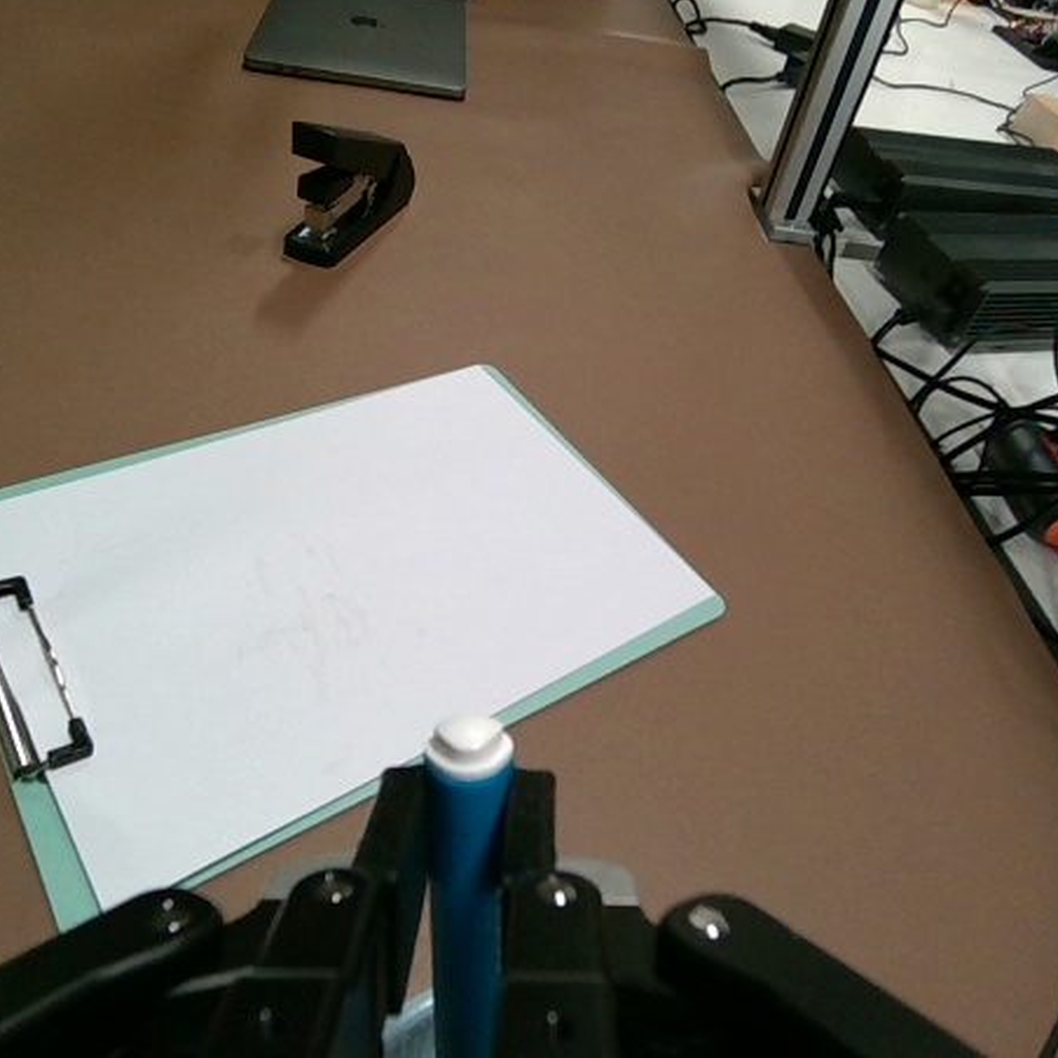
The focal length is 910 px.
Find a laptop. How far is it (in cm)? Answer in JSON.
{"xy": [335, 29], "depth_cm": 93.2}
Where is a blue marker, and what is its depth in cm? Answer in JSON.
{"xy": [466, 759], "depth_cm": 14.3}
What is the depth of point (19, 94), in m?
0.726
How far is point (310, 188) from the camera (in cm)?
59.3
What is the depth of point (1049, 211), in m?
0.836
